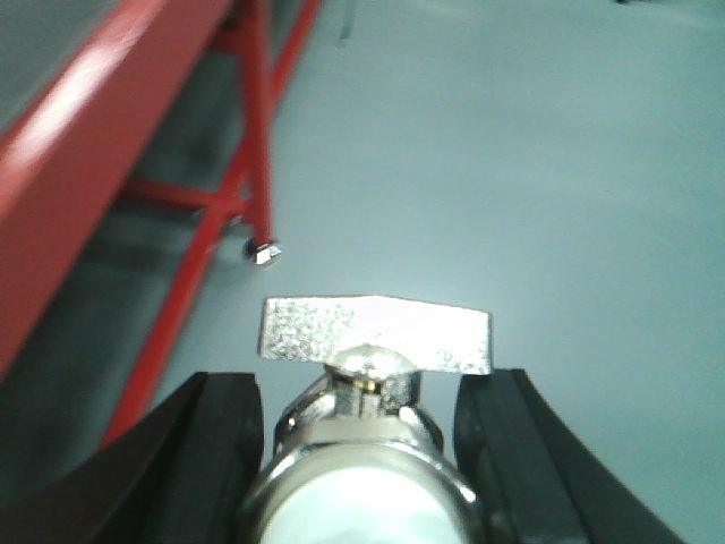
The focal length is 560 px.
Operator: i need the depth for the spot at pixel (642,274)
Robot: Around 4.6 feet.
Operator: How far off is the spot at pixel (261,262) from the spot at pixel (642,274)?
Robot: Around 3.1 feet.
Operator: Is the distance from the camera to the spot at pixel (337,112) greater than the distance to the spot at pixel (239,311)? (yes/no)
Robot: Yes.
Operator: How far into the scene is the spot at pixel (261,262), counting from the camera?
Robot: Around 4.3 feet.
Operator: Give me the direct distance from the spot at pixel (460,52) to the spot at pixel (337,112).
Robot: Around 1.8 feet.
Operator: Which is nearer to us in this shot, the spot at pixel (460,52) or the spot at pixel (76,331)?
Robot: The spot at pixel (76,331).
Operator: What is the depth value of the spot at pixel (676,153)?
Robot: Around 5.5 feet.
